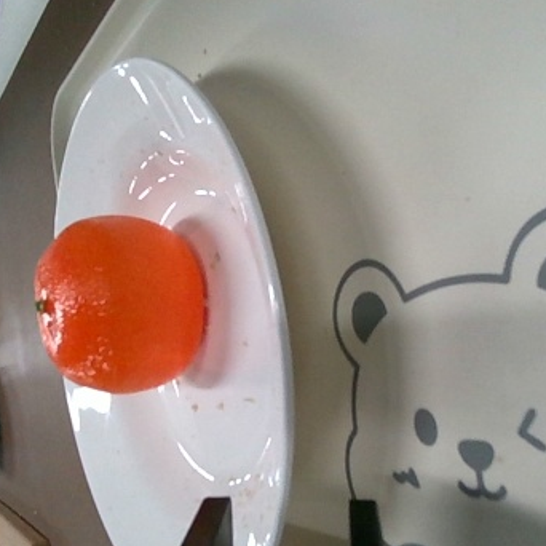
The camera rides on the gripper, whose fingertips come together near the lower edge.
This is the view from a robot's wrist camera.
Camera frame vertical offset sign from the gripper axis for the orange at pixel (120,278) = up
gripper centering move for the plate at pixel (152,154) (cm; count right and down as positive) = (-6.6, -11.6)
end effector to the plate at pixel (152,154) axial (cm) = 12.1
the orange at pixel (120,278) distance from viewpoint (cm) = 23.7
the orange at pixel (120,278) left or right of hand = left
